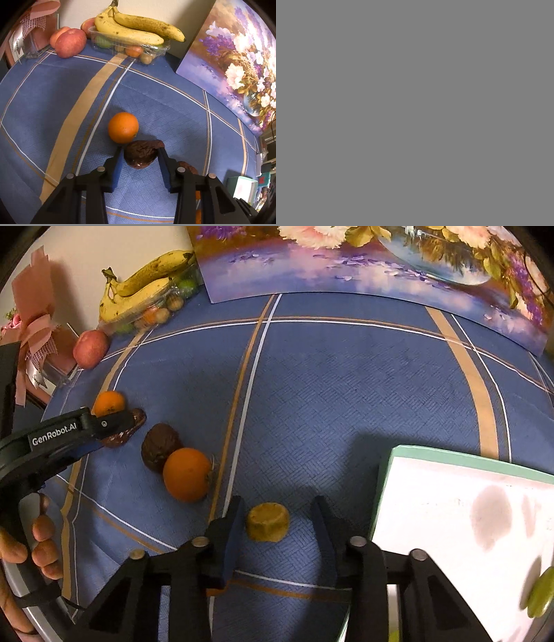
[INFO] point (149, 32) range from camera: 16.4 centimeters
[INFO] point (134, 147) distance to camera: 11.4 centimeters
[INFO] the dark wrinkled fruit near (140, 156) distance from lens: 11.0 centimeters
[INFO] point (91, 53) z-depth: 18.8 centimeters
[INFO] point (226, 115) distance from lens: 23.2 centimeters
